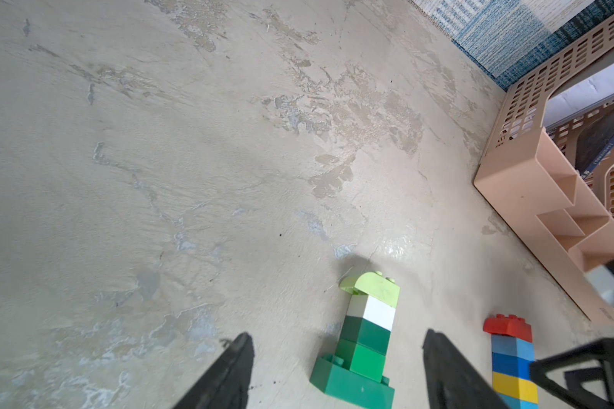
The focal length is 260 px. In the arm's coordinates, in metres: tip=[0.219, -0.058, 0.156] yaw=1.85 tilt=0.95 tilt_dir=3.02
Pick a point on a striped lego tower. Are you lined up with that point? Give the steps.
Striped lego tower: pixel (347, 373)
Going straight down, the gripper lands at: (261, 325)
Offset right in the image ≈ 0.062 m
Offset up in the image ≈ -0.032 m
Image right, in the arm's axes = (cos(yaw), sin(yaw)) = (cos(1.85), sin(1.85)) = (-0.276, 0.961)
Image up, in the arm's axes = (-sin(yaw), cos(yaw)) = (-0.961, -0.276)
Move = offset right * image right + offset up * image up = 0.062 * (-0.276, 0.961) + (-0.032) * (-0.961, -0.276) = (0.014, 0.068) m
Goal = tip + move = (0.219, -0.058) + (0.014, 0.068) = (0.233, 0.010) m
Length of the move = sqrt(0.014^2 + 0.068^2) = 0.069 m
Lined up (within 0.02 m)? 0.069 >= 0.02, so no
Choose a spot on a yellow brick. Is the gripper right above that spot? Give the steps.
Yellow brick: pixel (517, 387)
Going straight down, the gripper lands at: (261, 325)
Offset right in the image ≈ 0.269 m
Offset up in the image ≈ -0.064 m
Image right, in the arm's axes = (cos(yaw), sin(yaw)) = (cos(1.85), sin(1.85)) = (-0.276, 0.961)
Image up, in the arm's axes = (-sin(yaw), cos(yaw)) = (-0.961, -0.276)
Move = offset right * image right + offset up * image up = 0.269 * (-0.276, 0.961) + (-0.064) * (-0.961, -0.276) = (-0.013, 0.276) m
Goal = tip + move = (0.219, -0.058) + (-0.013, 0.276) = (0.206, 0.218) m
Length of the move = sqrt((-0.013)^2 + 0.276^2) = 0.276 m
Lined up (within 0.02 m)? 0.276 >= 0.02, so no
